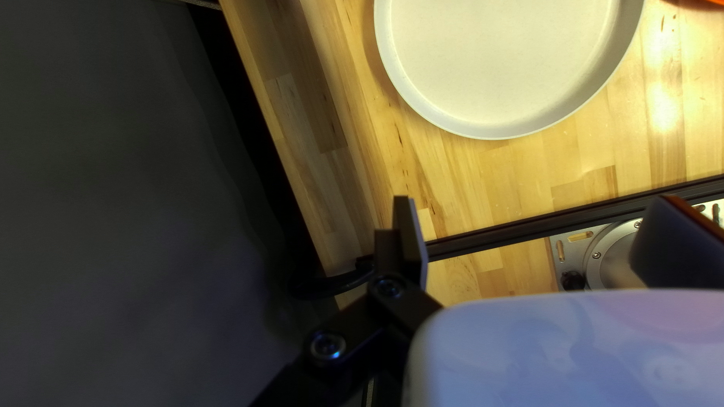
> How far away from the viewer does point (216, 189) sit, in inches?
Close to 20.8 in.
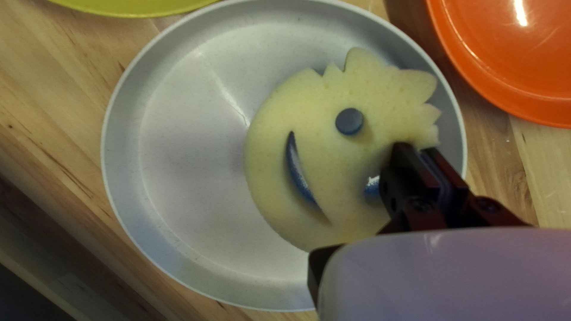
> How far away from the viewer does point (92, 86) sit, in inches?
Close to 8.6 in.
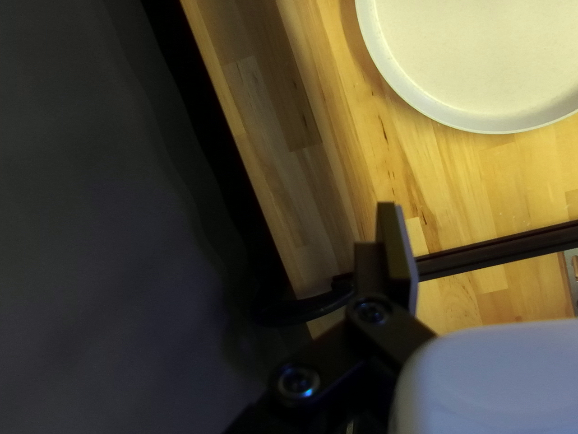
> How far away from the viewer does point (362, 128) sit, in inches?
Close to 17.9 in.
